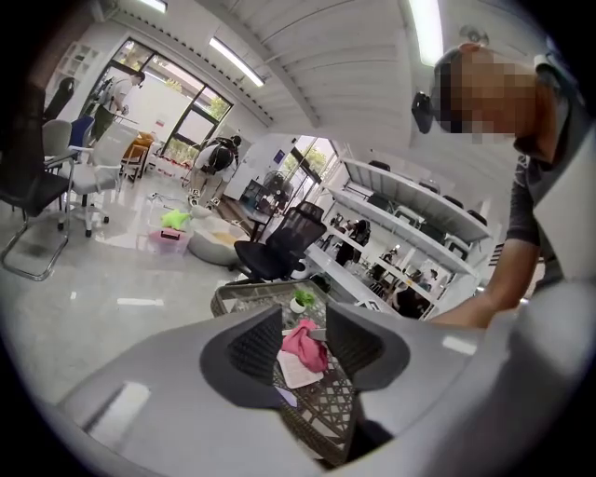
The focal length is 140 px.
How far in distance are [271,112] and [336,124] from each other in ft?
6.56

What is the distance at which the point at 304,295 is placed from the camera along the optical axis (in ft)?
1.65

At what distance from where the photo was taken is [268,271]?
3.654 ft

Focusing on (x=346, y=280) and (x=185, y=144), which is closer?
(x=346, y=280)

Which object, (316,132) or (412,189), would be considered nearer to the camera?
(412,189)

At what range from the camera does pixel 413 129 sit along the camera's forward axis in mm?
1317

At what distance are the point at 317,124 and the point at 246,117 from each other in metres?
2.04

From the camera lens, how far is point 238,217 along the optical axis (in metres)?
2.93

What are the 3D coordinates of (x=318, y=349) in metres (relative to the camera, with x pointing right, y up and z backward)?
(0.047, -0.296, -0.302)

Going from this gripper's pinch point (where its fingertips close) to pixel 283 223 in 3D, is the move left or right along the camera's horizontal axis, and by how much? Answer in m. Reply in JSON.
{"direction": "left", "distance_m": 0.192}

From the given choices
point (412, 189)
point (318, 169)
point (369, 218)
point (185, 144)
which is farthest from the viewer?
point (318, 169)

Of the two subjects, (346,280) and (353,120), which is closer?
(346,280)

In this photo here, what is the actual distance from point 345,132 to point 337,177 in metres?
5.24

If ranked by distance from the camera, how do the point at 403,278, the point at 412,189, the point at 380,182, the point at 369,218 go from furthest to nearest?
the point at 369,218 → the point at 380,182 → the point at 412,189 → the point at 403,278

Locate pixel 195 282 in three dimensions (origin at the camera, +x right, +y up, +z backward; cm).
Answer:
(-92.3, -41.7, -103.4)

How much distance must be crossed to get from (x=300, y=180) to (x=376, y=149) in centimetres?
452.4

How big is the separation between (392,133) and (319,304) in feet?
8.50

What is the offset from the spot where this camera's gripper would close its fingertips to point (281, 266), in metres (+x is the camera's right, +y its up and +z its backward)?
(-0.181, -0.246, -1.197)

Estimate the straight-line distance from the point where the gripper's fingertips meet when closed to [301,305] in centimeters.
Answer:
45.3

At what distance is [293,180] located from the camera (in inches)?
232.36

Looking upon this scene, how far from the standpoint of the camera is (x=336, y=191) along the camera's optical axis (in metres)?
1.56

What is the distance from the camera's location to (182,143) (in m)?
2.51

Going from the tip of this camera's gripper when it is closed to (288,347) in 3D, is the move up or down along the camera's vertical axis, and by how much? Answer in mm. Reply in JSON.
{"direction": "down", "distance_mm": 236}

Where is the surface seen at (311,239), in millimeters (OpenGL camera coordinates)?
(118, -45, -1425)

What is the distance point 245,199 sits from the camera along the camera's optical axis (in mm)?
4168

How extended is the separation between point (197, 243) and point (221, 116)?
369.0cm

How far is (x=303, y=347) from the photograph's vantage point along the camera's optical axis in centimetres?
30.3
